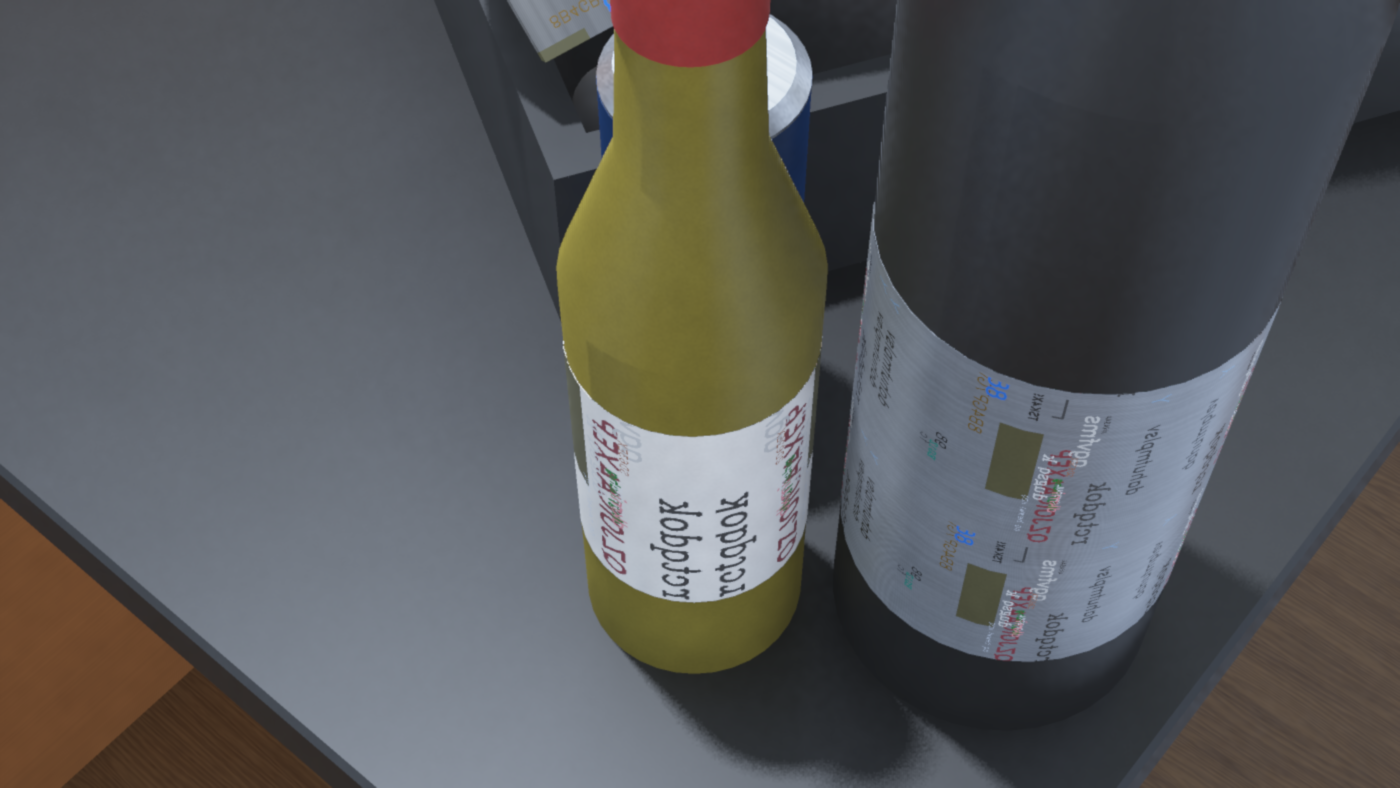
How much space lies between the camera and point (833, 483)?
546mm

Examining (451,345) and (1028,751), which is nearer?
(1028,751)

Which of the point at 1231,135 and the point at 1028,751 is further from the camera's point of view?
the point at 1028,751

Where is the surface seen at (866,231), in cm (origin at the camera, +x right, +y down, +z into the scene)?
(5.2, -5.0, 58.2)

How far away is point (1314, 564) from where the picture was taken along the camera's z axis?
1.59 metres

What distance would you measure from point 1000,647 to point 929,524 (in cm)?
4.8

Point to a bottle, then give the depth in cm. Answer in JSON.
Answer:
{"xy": [692, 345], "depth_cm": 39.3}

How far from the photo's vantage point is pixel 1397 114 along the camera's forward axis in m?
0.63

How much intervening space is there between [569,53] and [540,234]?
0.10 metres

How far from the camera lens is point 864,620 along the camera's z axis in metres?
0.49

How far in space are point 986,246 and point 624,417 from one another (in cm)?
10.2

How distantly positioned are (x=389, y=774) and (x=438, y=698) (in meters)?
0.03

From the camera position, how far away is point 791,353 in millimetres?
407

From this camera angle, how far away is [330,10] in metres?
0.66

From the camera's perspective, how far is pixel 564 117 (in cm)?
52.7

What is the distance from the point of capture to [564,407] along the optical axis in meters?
0.56

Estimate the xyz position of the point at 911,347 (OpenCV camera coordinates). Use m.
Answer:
(0.044, -0.010, 0.394)

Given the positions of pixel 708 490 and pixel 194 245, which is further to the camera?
pixel 194 245
